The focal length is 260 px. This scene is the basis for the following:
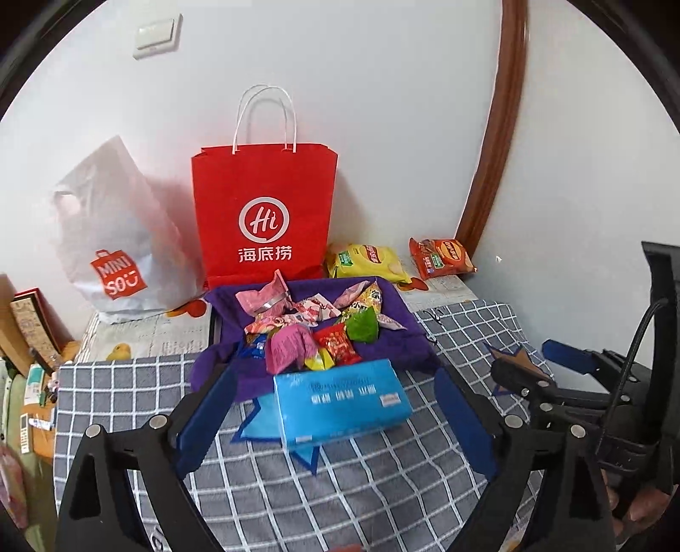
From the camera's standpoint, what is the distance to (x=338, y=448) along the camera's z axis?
0.29 m

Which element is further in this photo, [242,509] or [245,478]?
[245,478]

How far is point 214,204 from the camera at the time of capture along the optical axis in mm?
362

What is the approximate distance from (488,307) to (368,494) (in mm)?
501

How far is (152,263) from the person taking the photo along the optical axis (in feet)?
1.11

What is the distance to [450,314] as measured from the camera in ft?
1.67

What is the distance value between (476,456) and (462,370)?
0.38 m

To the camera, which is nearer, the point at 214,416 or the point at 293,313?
the point at 214,416

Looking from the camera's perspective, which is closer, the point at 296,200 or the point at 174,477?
the point at 174,477

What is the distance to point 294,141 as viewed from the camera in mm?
417

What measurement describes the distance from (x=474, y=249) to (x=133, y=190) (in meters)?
0.84

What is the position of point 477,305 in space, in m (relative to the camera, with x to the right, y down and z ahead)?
(0.336, 0.025, 0.550)

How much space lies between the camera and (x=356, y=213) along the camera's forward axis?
1.915 ft

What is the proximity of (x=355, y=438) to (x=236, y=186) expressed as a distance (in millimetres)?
398

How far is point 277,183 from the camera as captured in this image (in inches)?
14.73

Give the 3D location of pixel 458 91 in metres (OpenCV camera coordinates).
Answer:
(0.296, -0.487, 0.432)

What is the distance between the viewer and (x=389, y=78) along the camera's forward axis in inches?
15.21

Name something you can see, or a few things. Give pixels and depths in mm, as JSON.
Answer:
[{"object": "grey checked cloth", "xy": [361, 480], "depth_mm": 253}, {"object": "blue tissue pack", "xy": [340, 404], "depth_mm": 279}, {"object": "white plastic bag", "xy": [115, 238], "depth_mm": 279}, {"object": "red paper bag", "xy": [264, 221], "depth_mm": 411}, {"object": "orange-red chip bag", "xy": [442, 257], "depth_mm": 638}, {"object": "yellow chip bag", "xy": [368, 261], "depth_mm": 562}]
